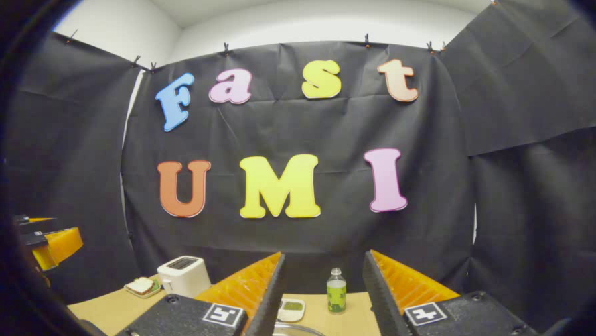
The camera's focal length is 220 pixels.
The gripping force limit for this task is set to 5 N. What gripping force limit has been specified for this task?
5 N
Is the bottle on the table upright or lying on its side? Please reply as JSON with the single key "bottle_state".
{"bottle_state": "upright"}
Looking at this photo, is the point at column 236, row 140 farther from the camera than the point at column 402, row 23?
no
For the point at column 378, row 198 and the point at pixel column 292, row 308, whose distance to the camera is larger?
the point at column 378, row 198
Of the point at column 299, row 92 and the small green bottle at pixel column 337, row 292, which has the smaller depth?
the small green bottle at pixel column 337, row 292
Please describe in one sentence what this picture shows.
The picture is a wide-angle view past a gripper with orange and black fingers, showing a light-coloured tabletop with several small objects in front of a black backdrop decorated with large colourful letters.
